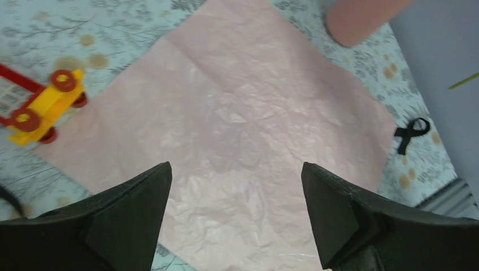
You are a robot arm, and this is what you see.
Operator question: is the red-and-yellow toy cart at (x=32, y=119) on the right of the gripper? No
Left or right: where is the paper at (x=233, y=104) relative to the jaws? Left
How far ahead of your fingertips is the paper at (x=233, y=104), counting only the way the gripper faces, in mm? 259 millimetres
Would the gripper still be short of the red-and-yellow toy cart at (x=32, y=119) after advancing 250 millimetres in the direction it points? No
